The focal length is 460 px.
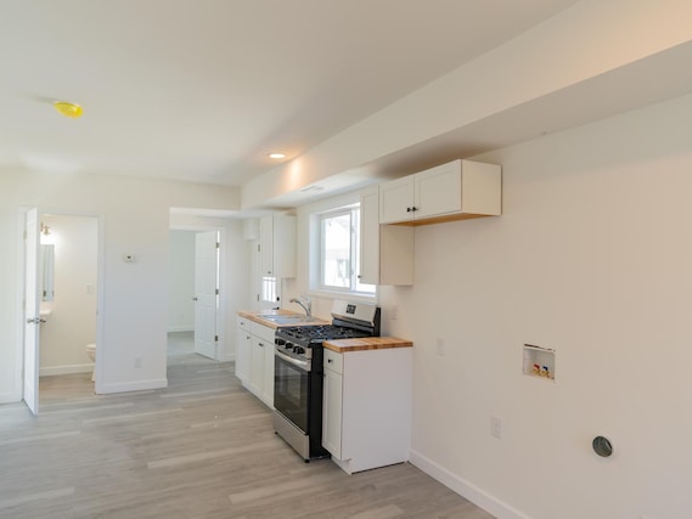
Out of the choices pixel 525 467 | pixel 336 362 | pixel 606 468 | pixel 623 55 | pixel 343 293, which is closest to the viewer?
pixel 623 55

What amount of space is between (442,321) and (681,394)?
155 centimetres

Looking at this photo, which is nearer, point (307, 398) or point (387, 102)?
point (387, 102)

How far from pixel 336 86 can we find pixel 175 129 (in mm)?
1560

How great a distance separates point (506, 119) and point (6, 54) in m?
2.58

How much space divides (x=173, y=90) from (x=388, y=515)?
2908mm

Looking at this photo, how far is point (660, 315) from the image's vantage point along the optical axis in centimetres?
201

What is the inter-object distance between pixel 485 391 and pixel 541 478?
1.85 feet

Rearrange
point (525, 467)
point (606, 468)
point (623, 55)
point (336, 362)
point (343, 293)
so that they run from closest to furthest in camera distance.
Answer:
point (623, 55)
point (606, 468)
point (525, 467)
point (336, 362)
point (343, 293)

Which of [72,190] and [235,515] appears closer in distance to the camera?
[235,515]

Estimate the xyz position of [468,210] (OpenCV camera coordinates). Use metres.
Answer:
(0.73, -0.29, 2.71)

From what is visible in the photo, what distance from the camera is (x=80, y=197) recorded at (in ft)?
17.5

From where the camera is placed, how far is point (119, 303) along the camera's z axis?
542 cm

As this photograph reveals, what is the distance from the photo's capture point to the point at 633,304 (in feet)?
6.95

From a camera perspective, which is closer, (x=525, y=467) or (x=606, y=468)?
(x=606, y=468)

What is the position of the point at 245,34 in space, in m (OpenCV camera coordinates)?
(-0.47, -1.05, 2.14)

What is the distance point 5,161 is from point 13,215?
0.67m

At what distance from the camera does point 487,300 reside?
115 inches

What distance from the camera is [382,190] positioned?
344 cm

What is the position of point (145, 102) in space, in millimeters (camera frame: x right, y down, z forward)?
(-1325, -1036, 3042)

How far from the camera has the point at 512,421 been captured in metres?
2.72

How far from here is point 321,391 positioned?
139 inches

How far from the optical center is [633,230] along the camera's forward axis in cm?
212
